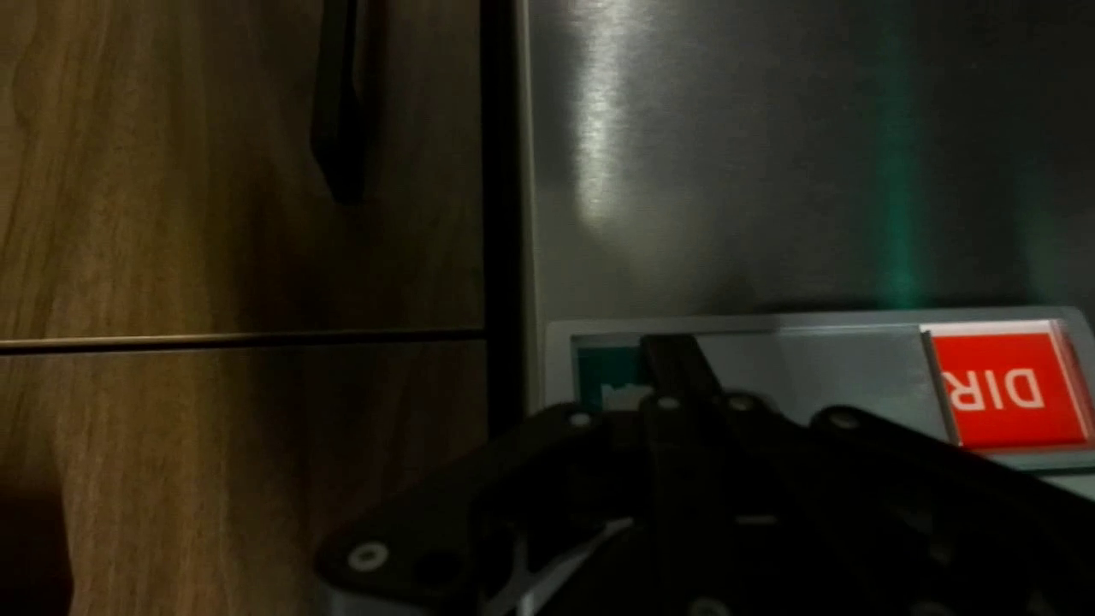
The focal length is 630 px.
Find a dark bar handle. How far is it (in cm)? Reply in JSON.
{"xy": [336, 103], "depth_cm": 21.0}
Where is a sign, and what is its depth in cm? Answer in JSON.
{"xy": [1016, 396], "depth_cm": 19.8}
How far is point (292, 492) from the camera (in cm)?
19.7
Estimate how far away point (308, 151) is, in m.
0.24
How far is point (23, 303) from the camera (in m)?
0.21
